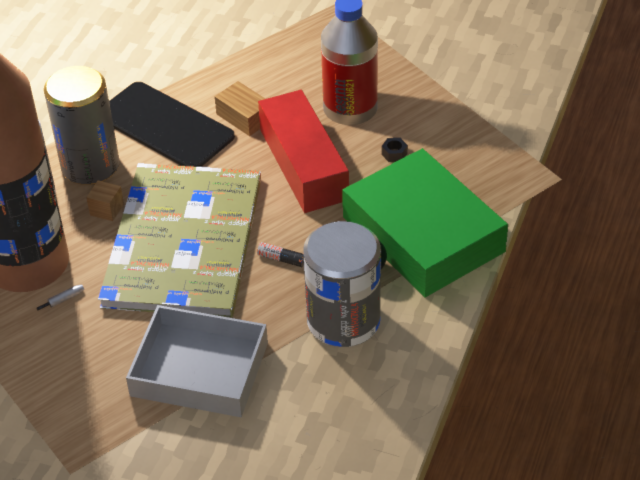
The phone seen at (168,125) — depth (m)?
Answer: ~1.63 meters
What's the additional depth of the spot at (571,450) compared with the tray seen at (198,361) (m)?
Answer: ~0.68 meters
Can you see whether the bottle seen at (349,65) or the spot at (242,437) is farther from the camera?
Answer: The bottle seen at (349,65)
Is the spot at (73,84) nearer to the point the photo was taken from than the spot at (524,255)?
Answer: Yes
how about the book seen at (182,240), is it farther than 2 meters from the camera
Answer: No
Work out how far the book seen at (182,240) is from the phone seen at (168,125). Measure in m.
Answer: ~0.19 meters
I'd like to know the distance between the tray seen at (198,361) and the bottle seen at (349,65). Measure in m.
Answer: ~0.39 meters
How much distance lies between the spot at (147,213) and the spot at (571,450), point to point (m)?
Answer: ~0.85 meters
